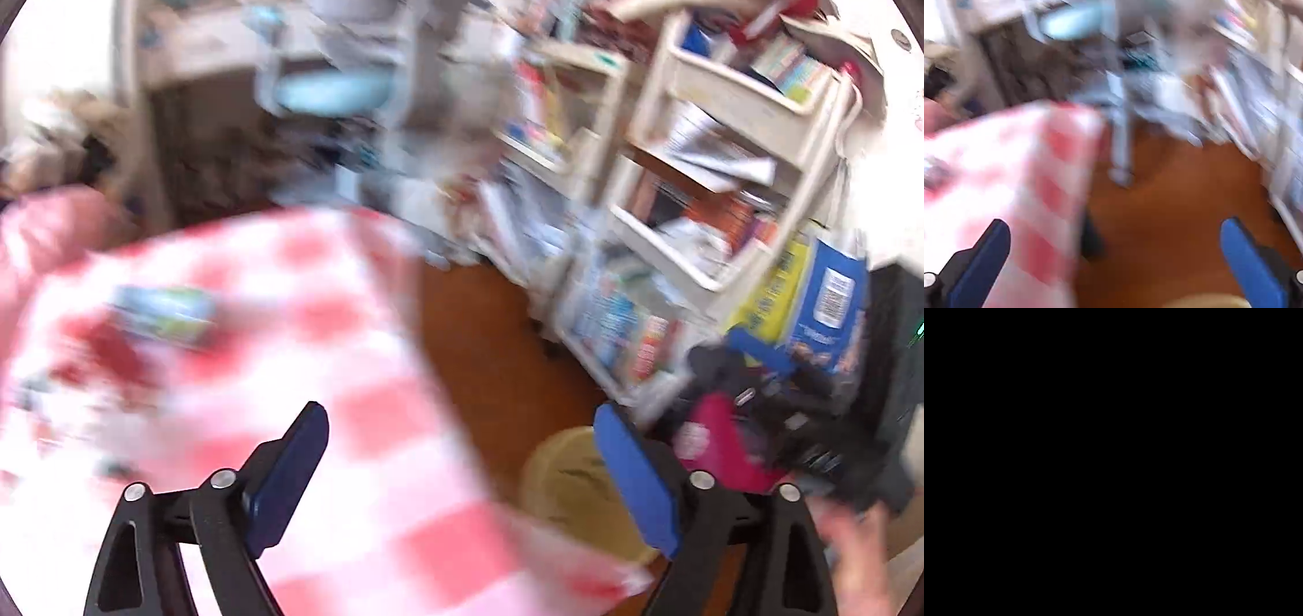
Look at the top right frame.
Which is the more faraway one, the red-checked cloth located at (1025, 196) or the surface at (942, 113)? Answer: surface at (942, 113)
In three-dimensional space, how far apart are the surface at (1074, 28) and the wooden floor located at (1160, 196)? Report lengths in cm. Just the number. Answer: 56.2
Can you tell how far the wooden floor located at (1160, 196) is from the camera? Report lengths in cm. Just the number. Answer: 85.4
Need depth of the surface at (1074, 28) from the camera. Report lengths in cm. Just the number. Answer: 71.1
Please report the distance between the lens and the surface at (1023, 144). Report lengths in cm. Just the number. Answer: 41.0
Camera distance of the surface at (1013, 80)? Report lengths in cm. Just the number. Answer: 155.7
Depth of the surface at (971, 177) from the viewer? Report lengths in cm. Just the number. Answer: 37.5
